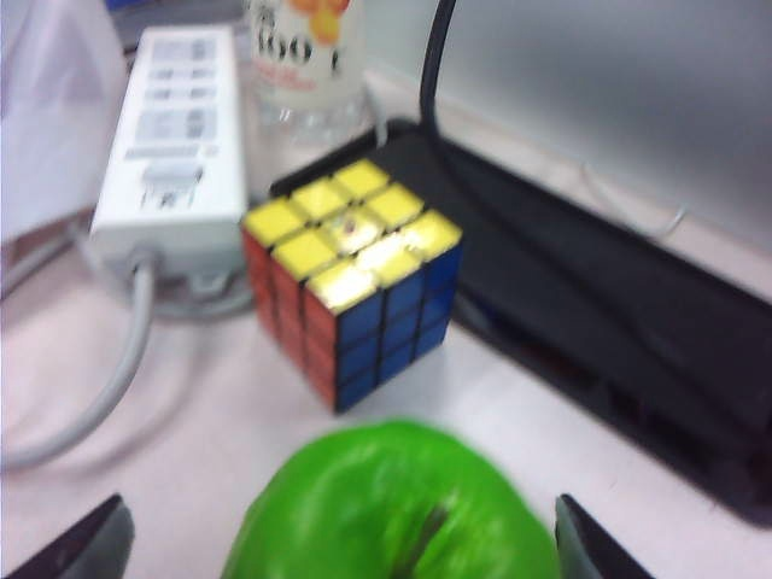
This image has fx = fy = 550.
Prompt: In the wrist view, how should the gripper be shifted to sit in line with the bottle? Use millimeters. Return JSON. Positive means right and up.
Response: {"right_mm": -40, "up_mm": 42}

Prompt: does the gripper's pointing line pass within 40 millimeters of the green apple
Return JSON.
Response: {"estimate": true}

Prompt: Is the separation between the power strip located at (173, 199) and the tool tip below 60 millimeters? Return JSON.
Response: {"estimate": false}

